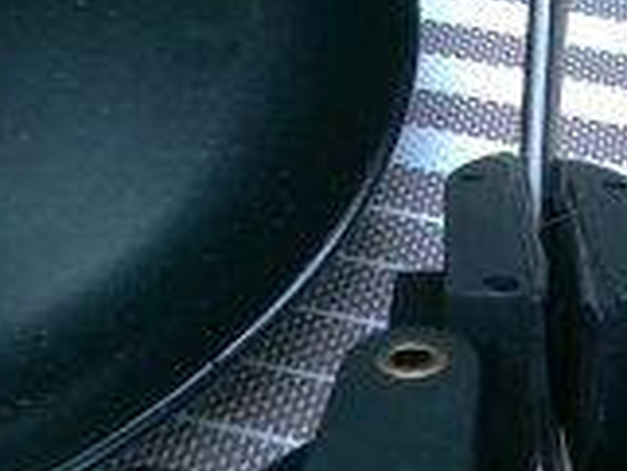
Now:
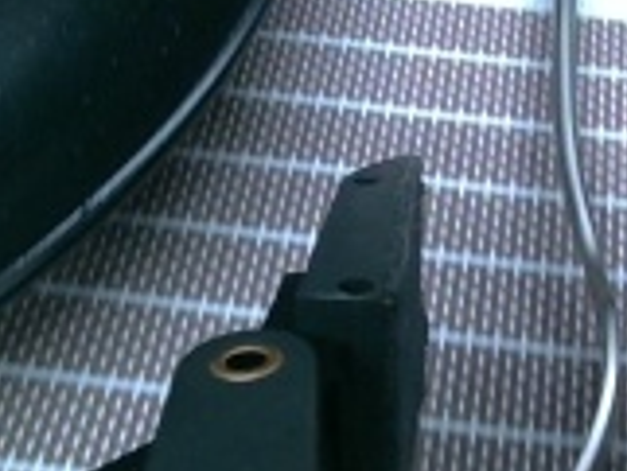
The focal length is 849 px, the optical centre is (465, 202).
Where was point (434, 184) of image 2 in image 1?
hidden
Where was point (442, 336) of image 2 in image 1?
out of view
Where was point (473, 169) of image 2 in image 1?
hidden
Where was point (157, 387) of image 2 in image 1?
out of view
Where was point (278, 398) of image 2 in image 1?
on the gripper
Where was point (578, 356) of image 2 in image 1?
out of view
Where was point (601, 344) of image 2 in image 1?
out of view
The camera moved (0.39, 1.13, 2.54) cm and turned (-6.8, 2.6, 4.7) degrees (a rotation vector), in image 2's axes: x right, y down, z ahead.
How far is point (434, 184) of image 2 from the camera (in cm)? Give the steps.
In image 1: hidden, so can't triangulate
Estimated depth ≈ 13.5 cm
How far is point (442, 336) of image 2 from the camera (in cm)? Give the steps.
In image 1: out of view, so can't triangulate
Estimated depth ≈ 12.3 cm
